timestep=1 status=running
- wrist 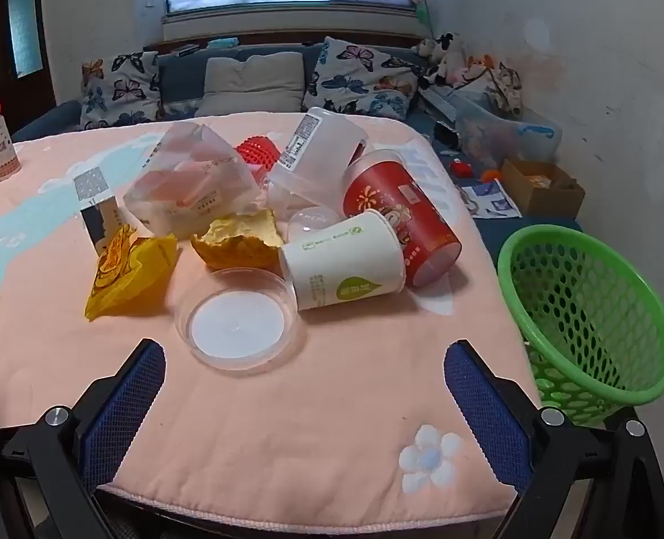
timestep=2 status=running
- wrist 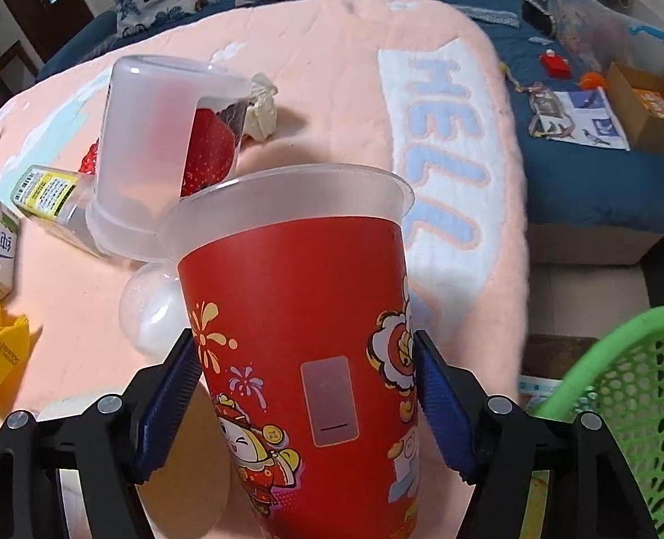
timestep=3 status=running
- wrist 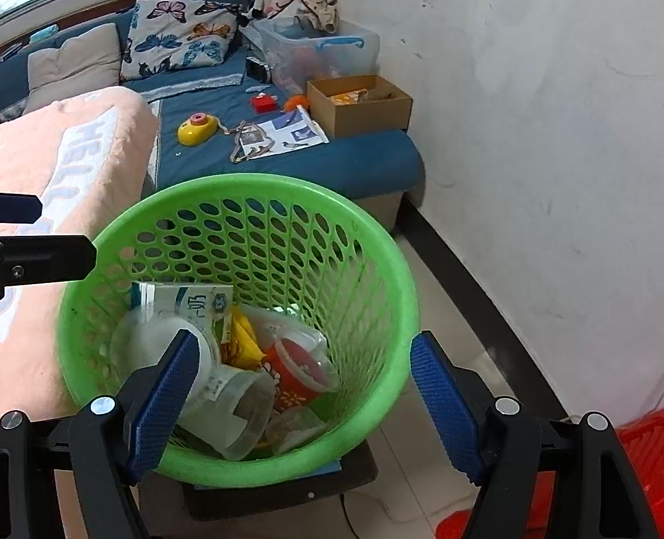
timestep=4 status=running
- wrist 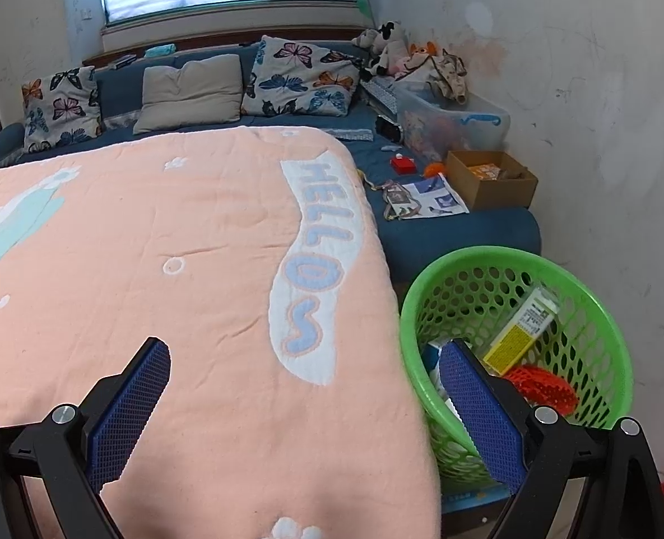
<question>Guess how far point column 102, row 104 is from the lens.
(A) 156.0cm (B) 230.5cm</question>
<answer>(A)</answer>
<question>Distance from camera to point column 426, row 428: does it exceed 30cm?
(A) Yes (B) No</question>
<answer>(B)</answer>
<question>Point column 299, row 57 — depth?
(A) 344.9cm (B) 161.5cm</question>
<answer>(B)</answer>
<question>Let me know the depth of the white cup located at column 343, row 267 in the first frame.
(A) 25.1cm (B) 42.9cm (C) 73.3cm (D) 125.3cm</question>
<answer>(A)</answer>
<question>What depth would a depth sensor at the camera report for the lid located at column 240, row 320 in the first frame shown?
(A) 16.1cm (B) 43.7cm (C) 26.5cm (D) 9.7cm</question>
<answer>(C)</answer>
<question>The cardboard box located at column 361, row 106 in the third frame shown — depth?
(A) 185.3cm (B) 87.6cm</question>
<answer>(B)</answer>
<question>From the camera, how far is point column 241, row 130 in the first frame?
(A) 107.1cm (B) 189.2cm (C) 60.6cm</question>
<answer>(C)</answer>
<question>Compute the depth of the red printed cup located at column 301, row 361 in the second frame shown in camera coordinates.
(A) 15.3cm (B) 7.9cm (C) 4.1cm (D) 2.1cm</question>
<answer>(B)</answer>
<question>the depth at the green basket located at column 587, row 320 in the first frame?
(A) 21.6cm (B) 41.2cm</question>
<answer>(B)</answer>
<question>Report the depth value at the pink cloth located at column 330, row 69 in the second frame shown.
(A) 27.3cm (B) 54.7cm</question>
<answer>(A)</answer>
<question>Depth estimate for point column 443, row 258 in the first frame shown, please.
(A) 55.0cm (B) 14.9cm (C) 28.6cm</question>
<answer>(C)</answer>
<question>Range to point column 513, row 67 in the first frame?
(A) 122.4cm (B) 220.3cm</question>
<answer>(A)</answer>
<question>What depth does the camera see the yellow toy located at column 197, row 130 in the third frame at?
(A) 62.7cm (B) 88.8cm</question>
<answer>(B)</answer>
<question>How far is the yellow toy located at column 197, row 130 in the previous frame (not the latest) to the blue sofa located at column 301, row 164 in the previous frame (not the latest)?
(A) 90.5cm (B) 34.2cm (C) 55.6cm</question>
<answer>(B)</answer>
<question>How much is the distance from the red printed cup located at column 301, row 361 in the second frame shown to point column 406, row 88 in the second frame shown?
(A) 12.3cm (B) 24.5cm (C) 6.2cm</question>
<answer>(B)</answer>
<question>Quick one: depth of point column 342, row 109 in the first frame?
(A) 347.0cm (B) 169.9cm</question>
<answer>(B)</answer>
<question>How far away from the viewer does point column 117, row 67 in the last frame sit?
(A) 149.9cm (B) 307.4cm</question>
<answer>(A)</answer>
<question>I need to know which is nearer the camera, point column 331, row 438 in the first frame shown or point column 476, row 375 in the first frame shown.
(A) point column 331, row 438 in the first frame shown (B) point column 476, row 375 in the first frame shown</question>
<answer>(B)</answer>
